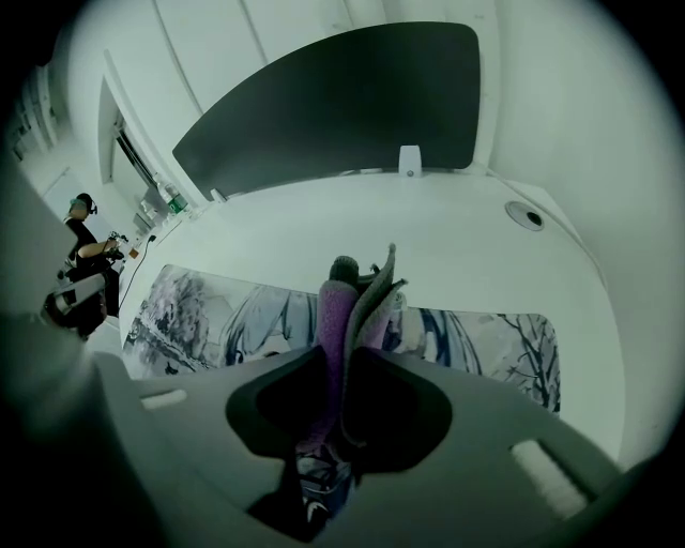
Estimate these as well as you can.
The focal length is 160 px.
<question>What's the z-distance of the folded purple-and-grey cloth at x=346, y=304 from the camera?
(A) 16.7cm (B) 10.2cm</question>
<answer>B</answer>
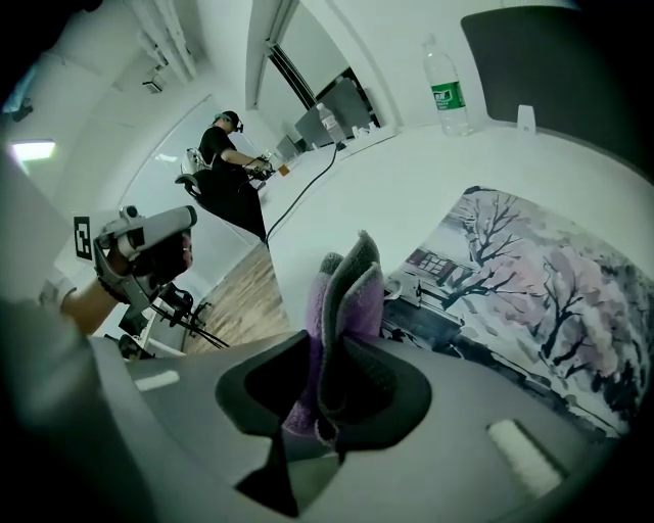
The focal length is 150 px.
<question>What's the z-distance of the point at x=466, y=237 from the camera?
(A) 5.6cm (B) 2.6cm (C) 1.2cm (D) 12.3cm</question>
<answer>D</answer>
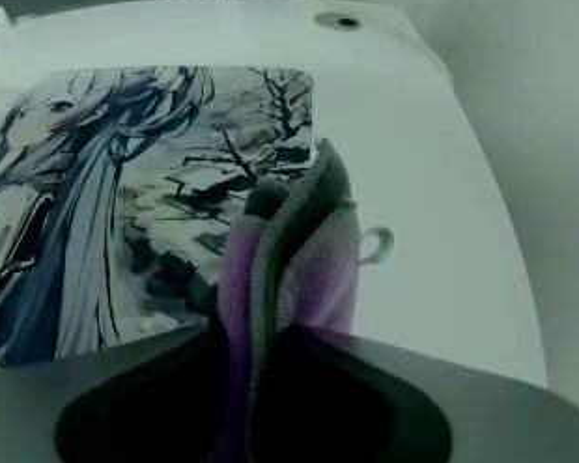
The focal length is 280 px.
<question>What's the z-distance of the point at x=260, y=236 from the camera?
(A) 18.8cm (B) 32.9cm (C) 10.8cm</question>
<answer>C</answer>
